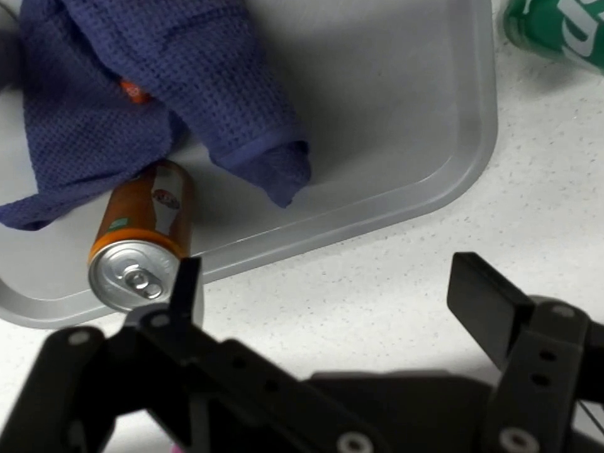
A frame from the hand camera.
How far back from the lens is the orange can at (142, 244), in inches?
9.7 inches

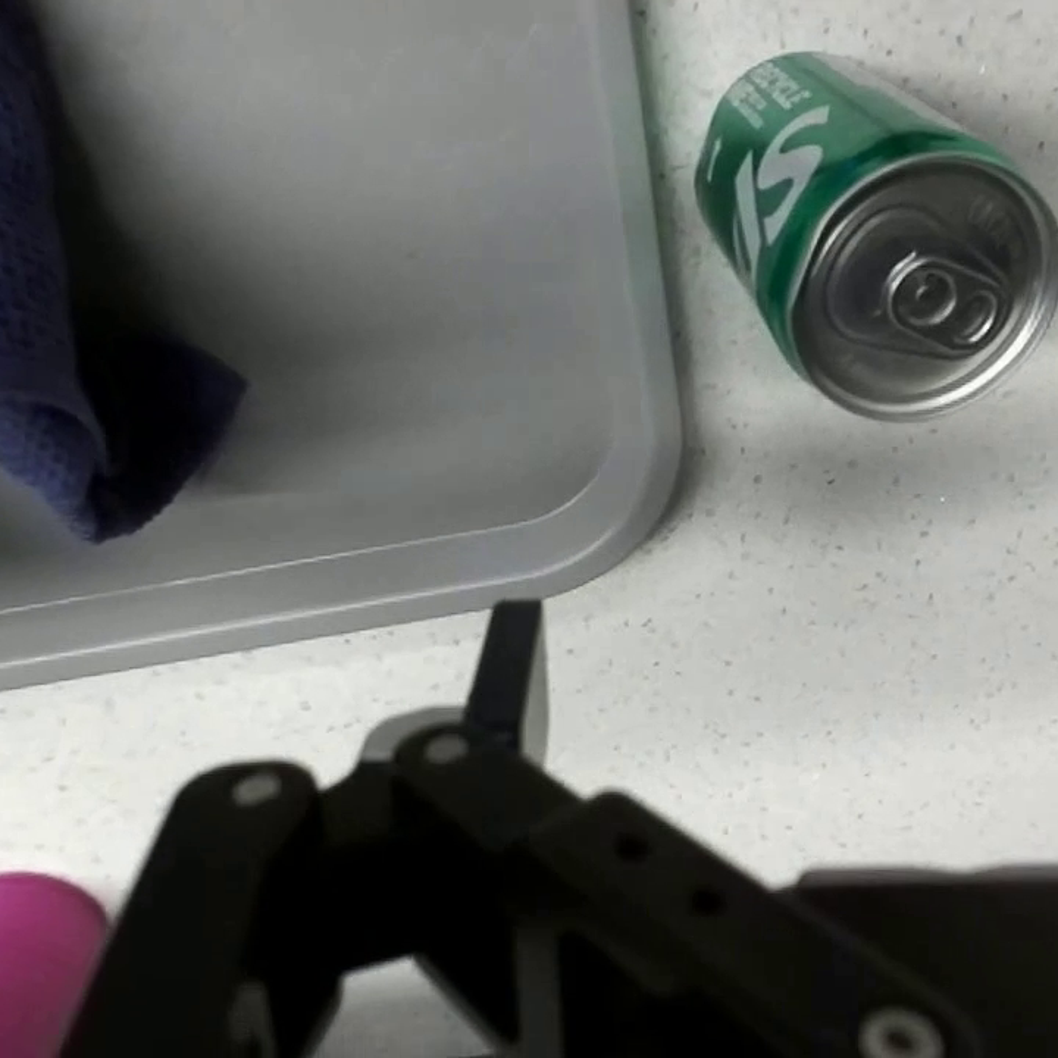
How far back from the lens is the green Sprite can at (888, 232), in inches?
7.8 inches

